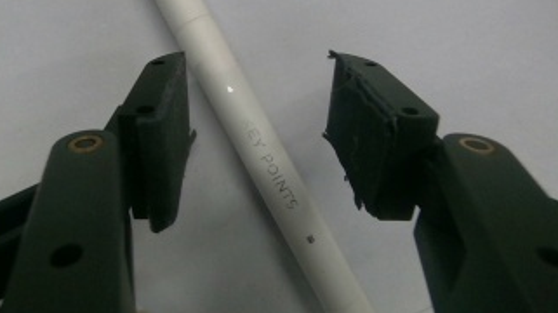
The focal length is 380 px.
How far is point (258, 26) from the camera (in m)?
0.121
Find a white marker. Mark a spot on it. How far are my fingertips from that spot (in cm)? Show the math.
Where the fingertips would meet: pixel (251, 103), depth ≈ 10.8 cm
White marker: pixel (258, 150), depth ≈ 10.7 cm
Ahead = object depth − fingertip depth = 10.7 − 10.8 = -0.1 cm
Right of the fingertips ≈ 0.2 cm
Down from the fingertips ≈ 1.3 cm
Distance = √(ahead² + right² + down²) = √((-0.1)² + 0.2² + 1.3²) = 1.3 cm
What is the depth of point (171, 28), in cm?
11.4
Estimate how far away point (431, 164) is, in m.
0.074
